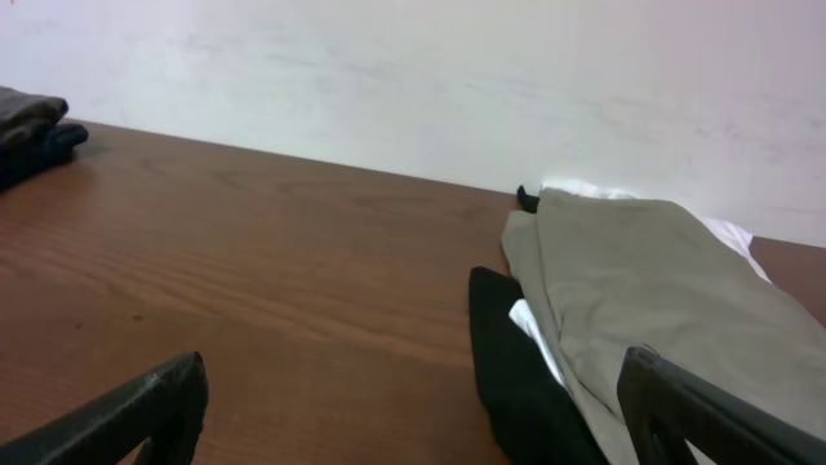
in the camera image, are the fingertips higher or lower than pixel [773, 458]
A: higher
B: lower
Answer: A
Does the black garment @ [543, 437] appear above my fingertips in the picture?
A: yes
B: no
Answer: B
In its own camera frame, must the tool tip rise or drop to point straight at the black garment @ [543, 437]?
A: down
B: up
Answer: A
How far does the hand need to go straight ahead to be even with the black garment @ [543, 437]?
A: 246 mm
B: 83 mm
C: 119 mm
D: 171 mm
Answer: C
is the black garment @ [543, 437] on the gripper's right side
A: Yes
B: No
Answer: A
